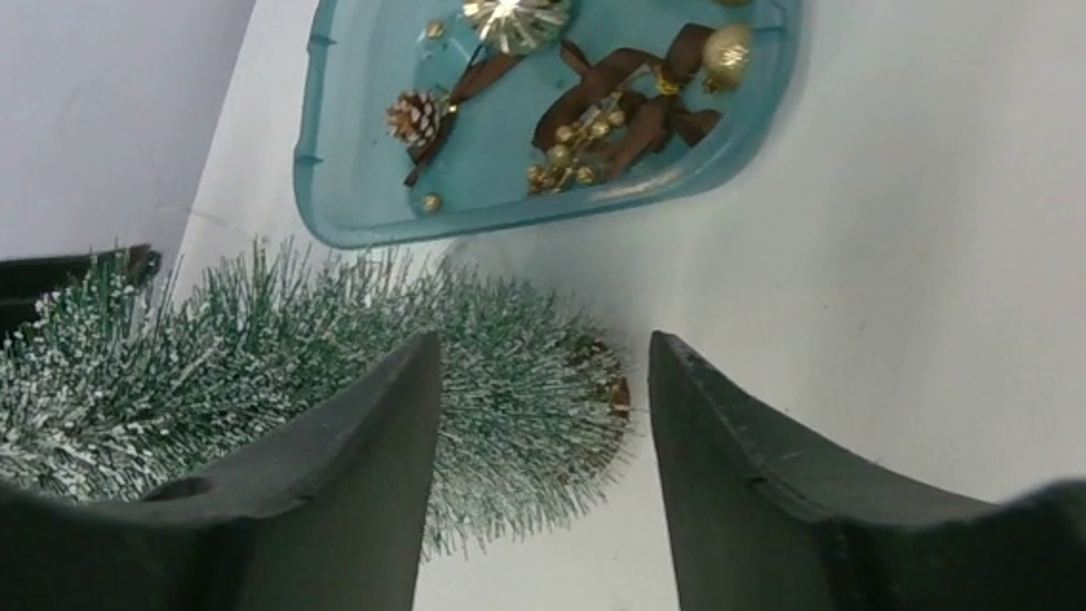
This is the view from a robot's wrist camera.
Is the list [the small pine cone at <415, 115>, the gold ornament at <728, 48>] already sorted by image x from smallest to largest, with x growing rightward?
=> yes
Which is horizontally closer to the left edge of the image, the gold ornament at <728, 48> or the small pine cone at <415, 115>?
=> the small pine cone
